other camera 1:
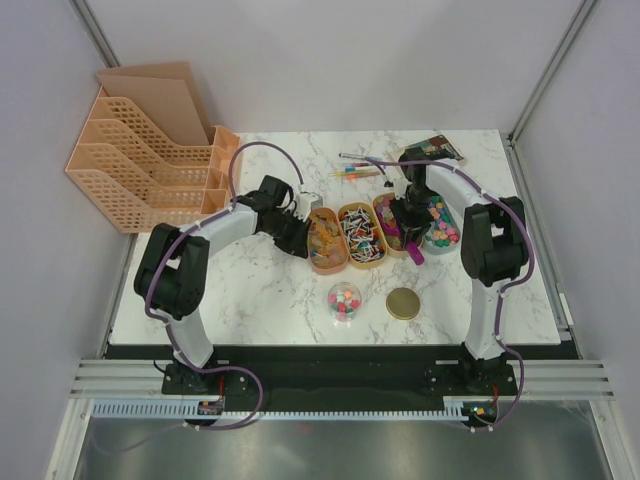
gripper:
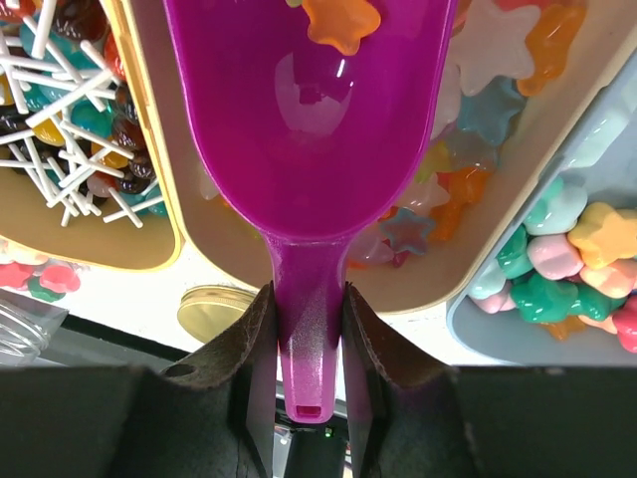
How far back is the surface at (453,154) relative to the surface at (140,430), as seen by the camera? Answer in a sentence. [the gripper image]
Along the depth axis, the surface at (453,154) lies beyond the surface at (140,430) by 9 centimetres.
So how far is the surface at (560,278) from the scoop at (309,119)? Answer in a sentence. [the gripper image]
The scoop at (309,119) lies at a distance from the surface at (560,278) of about 12 centimetres.
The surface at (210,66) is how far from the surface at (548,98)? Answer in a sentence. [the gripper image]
Between the surface at (548,98) and the surface at (210,66), the distance is 8 centimetres.
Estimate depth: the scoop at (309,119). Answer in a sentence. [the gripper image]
The scoop at (309,119) sits 11 centimetres from the camera.
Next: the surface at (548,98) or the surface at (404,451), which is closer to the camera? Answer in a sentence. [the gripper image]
Looking at the surface at (548,98) and the surface at (404,451), the camera sits closer to the surface at (404,451).
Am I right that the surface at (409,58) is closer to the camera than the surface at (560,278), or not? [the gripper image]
yes
